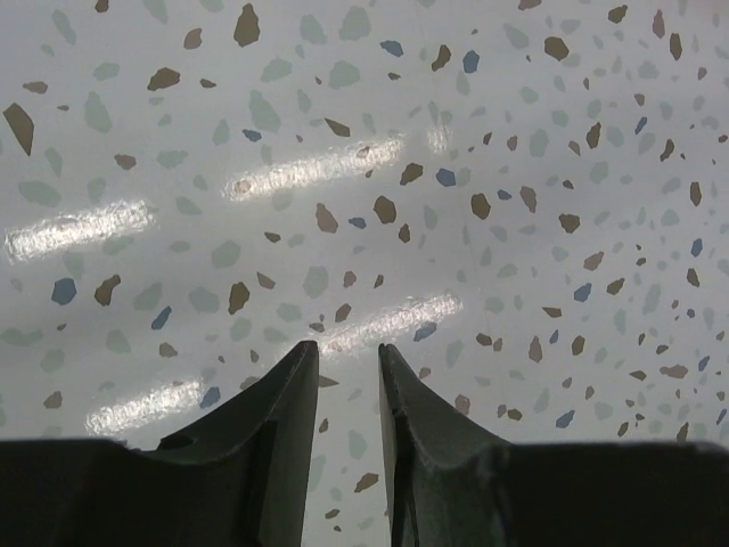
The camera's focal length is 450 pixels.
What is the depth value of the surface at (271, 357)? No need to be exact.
It's 0.29 meters away.
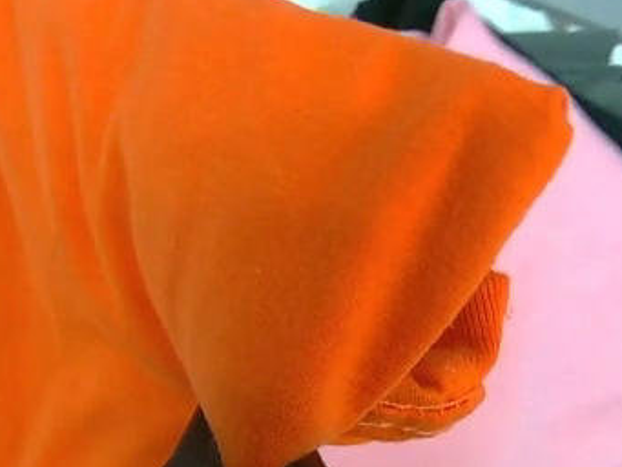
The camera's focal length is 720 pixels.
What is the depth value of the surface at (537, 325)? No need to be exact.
It's 0.33 meters away.
